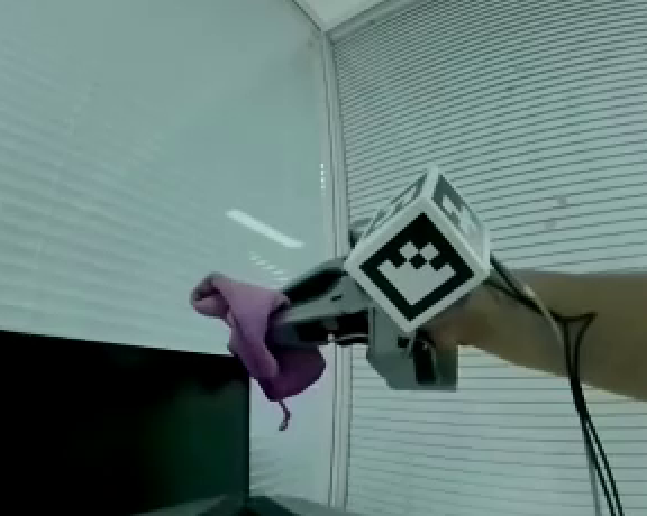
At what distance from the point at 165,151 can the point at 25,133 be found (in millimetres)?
212

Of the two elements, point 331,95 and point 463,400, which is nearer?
point 463,400

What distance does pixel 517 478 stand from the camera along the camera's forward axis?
1.820 ft

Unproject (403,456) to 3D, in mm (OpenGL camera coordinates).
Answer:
(194, -429, -674)

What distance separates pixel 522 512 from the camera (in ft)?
1.717

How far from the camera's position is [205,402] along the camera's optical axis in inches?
10.19

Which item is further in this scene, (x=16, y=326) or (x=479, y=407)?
(x=479, y=407)

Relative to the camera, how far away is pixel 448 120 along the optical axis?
90.3cm

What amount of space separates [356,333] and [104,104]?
0.470m

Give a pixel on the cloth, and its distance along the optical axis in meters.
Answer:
[259,330], 0.274 meters

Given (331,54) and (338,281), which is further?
(331,54)

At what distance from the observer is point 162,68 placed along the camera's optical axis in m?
0.539

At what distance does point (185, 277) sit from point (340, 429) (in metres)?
0.510

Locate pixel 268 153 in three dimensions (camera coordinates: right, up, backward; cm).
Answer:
(-11.5, 23.2, -74.7)

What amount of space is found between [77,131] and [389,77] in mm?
934

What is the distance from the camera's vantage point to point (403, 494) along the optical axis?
64.0 cm

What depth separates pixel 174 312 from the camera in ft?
1.450

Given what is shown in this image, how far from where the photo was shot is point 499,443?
59.8 cm
